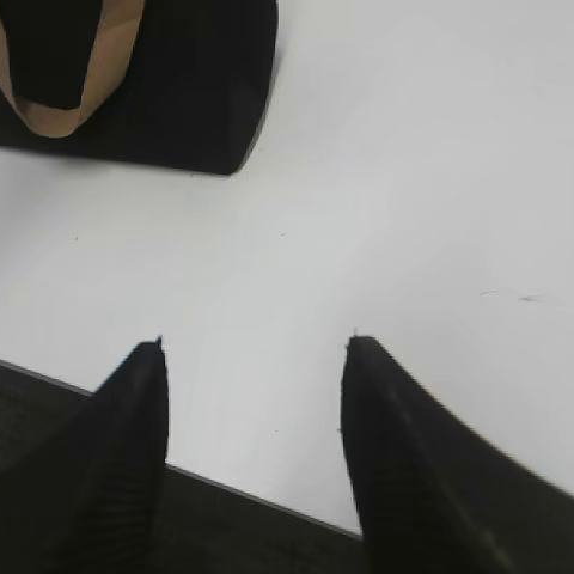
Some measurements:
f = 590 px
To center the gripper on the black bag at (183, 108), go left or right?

left

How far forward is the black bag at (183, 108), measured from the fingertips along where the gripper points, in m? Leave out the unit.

0.317

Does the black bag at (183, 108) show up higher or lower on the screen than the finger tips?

higher

